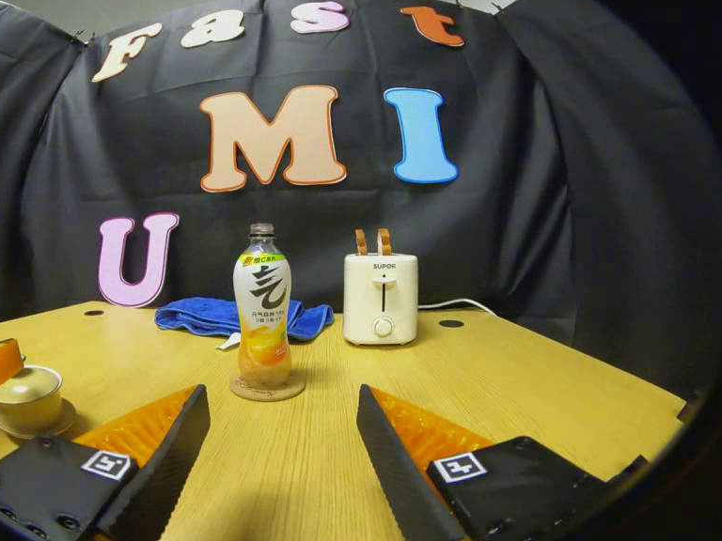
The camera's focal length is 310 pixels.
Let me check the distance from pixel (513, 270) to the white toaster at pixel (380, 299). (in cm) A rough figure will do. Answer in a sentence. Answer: They're about 44 cm apart.
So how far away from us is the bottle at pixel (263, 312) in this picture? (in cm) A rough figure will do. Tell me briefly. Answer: Close to 27 cm.
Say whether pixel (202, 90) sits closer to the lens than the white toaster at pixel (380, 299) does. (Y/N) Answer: N
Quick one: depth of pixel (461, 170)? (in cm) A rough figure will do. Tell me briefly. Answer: 64 cm or so.
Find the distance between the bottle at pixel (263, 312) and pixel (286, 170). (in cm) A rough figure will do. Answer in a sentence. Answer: It comes to 45 cm.
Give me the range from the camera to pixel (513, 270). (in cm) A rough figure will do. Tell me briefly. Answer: Estimated at 69 cm.
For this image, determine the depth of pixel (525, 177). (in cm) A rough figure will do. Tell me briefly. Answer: Estimated at 65 cm.
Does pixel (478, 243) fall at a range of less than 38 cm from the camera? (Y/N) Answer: N
